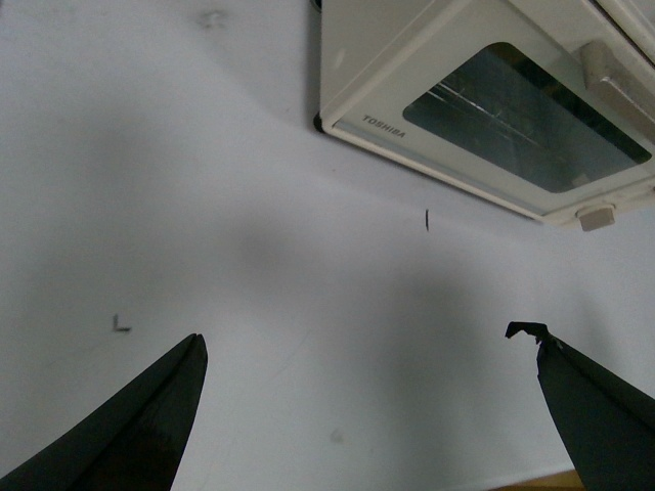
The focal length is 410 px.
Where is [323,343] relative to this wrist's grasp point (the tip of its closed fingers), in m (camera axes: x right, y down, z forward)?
(-0.011, 0.041, 0.176)

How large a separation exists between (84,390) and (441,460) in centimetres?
24.9

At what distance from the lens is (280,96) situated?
321 mm

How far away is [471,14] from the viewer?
0.197 m

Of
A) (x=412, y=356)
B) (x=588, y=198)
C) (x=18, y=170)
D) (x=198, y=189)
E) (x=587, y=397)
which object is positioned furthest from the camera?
(x=588, y=198)

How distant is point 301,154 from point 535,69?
0.165 meters

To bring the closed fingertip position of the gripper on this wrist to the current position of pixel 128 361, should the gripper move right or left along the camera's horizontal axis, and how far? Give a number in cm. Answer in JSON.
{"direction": "left", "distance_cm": 11.0}

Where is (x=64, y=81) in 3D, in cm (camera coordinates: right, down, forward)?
(-15.1, -9.8, 23.2)

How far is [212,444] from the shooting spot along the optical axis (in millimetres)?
217

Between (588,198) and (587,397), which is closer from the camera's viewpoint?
(587,397)

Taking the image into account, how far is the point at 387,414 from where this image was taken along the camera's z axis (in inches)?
11.44

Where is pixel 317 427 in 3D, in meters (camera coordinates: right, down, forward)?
(-0.006, 0.111, 0.256)

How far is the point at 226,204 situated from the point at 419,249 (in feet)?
0.576

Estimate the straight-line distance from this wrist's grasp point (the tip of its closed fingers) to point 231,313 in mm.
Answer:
161

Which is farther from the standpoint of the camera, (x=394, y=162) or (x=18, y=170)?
(x=394, y=162)

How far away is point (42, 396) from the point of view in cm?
18.4

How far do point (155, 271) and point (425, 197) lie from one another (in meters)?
0.252

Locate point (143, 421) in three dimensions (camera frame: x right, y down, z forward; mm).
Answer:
(-33, 30, 72)

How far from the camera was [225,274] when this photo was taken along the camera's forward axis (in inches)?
9.98

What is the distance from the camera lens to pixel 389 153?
33.8 cm

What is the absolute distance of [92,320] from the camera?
0.204m

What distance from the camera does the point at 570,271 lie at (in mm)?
514

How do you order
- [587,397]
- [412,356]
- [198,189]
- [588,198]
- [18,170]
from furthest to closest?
[588,198] → [412,356] → [198,189] → [18,170] → [587,397]

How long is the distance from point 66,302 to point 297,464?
0.512ft

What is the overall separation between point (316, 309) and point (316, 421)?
0.072 metres

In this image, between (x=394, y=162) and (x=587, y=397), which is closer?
(x=587, y=397)

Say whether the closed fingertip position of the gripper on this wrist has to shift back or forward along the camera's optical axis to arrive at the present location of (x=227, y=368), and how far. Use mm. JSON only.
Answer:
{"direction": "forward", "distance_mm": 133}
